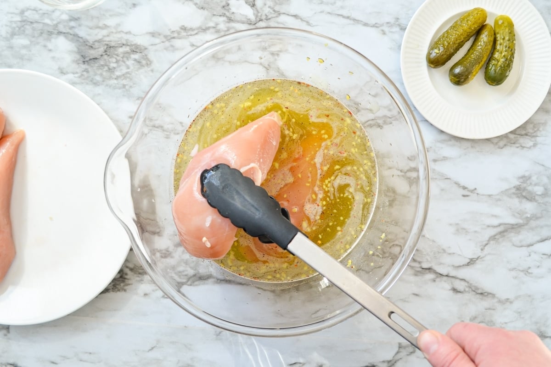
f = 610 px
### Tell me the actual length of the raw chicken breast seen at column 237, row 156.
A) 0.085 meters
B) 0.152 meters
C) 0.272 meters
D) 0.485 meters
B

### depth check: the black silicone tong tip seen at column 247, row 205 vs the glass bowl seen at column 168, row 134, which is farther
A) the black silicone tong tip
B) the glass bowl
B

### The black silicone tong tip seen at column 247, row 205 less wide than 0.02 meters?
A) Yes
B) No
B

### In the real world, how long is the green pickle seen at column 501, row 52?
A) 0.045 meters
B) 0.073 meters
B

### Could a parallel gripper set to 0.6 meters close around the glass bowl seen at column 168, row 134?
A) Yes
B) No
A

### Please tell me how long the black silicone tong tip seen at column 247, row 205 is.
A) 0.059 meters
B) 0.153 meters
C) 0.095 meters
C

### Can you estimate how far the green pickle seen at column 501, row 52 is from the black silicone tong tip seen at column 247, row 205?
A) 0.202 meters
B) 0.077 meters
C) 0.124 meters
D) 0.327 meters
D

